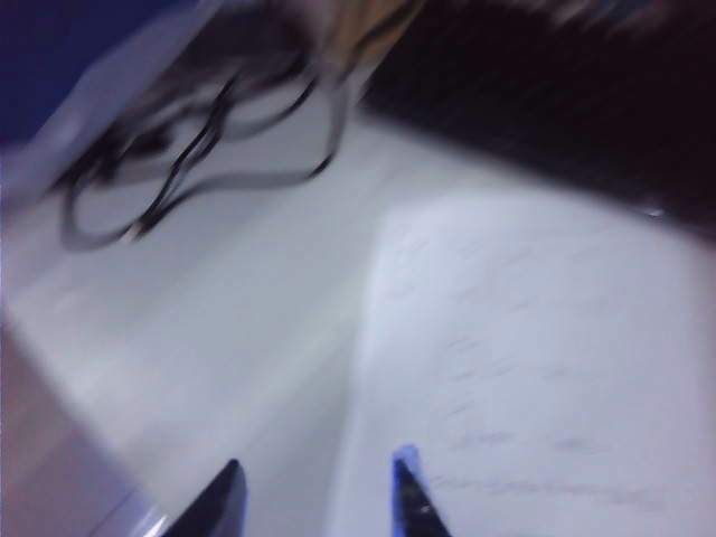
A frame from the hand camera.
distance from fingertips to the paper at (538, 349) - 25.5 centimeters
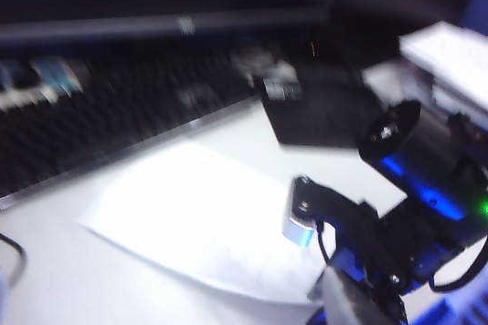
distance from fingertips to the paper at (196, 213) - 42.1 centimeters
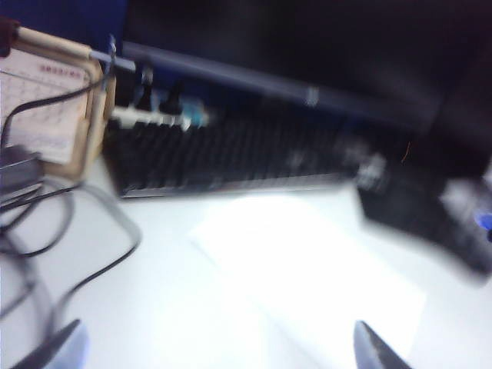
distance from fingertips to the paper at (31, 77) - 38.3 centimeters
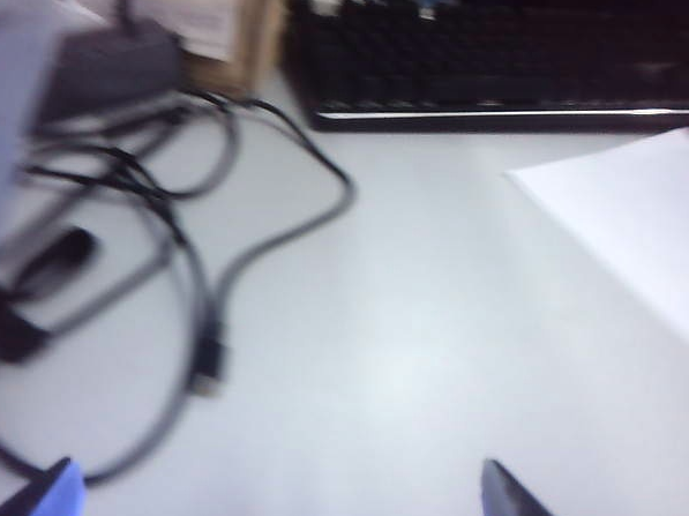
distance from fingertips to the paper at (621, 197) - 35.3 centimeters
